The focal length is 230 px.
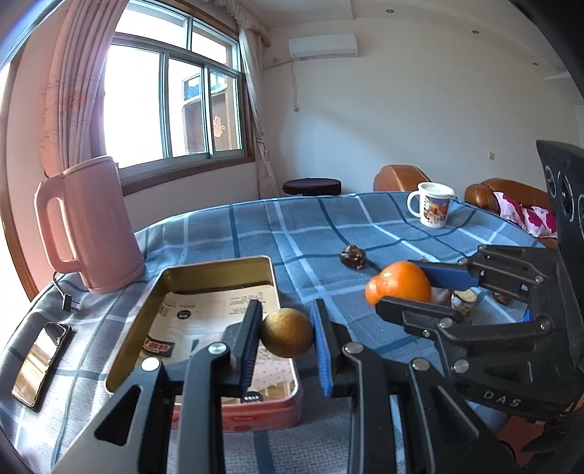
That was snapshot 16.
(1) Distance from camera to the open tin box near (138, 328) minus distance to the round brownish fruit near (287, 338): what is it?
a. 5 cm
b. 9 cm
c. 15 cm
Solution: b. 9 cm
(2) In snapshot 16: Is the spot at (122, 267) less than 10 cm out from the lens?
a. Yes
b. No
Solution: b. No
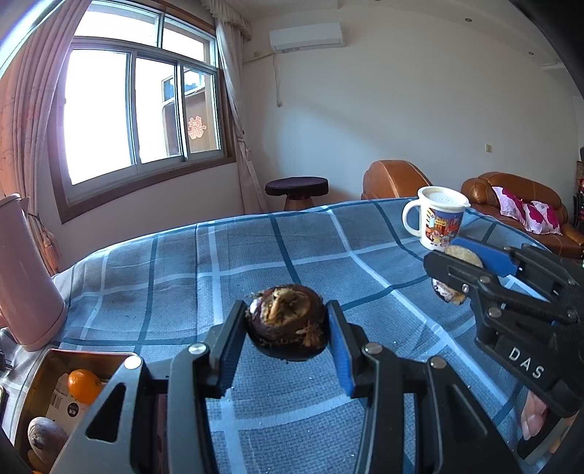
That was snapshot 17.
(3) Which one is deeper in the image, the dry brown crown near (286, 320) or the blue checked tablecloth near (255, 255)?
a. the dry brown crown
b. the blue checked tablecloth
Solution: b. the blue checked tablecloth
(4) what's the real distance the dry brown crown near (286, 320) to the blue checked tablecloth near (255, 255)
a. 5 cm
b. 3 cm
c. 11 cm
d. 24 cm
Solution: d. 24 cm
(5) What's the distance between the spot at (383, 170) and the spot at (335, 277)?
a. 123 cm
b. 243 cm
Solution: a. 123 cm
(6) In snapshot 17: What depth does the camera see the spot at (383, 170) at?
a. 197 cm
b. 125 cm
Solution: b. 125 cm
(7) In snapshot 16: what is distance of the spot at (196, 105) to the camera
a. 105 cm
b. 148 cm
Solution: b. 148 cm
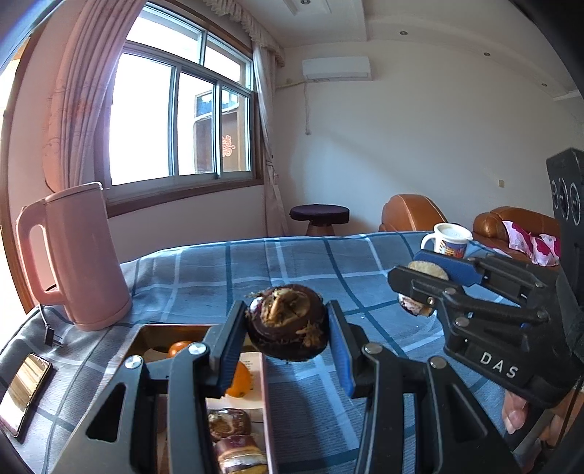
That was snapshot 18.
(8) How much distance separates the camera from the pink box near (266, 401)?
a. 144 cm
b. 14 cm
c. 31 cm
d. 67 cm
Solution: b. 14 cm
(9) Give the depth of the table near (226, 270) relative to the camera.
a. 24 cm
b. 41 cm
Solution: b. 41 cm
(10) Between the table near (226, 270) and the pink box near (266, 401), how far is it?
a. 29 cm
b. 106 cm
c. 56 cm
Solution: a. 29 cm
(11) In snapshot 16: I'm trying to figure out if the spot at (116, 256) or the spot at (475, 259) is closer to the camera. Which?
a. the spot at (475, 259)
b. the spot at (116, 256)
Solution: a. the spot at (475, 259)
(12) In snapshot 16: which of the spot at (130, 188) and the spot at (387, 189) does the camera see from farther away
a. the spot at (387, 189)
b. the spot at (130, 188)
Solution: a. the spot at (387, 189)
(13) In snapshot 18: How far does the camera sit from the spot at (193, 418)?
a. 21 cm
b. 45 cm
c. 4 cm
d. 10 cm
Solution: c. 4 cm
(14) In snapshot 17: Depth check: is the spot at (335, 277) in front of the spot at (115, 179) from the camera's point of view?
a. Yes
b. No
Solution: a. Yes
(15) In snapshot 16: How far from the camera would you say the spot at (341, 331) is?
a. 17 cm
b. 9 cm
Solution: b. 9 cm
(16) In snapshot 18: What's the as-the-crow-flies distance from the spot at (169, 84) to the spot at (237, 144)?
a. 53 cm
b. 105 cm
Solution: b. 105 cm
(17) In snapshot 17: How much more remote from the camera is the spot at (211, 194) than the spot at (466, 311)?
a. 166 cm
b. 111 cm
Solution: a. 166 cm
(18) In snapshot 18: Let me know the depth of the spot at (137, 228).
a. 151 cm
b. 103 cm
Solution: b. 103 cm
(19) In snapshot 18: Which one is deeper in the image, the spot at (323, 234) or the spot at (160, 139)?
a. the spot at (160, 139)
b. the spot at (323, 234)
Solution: b. the spot at (323, 234)
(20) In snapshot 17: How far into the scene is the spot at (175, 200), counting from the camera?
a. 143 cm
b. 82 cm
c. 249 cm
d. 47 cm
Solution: a. 143 cm
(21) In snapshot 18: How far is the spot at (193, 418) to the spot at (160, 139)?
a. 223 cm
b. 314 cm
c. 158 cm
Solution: c. 158 cm
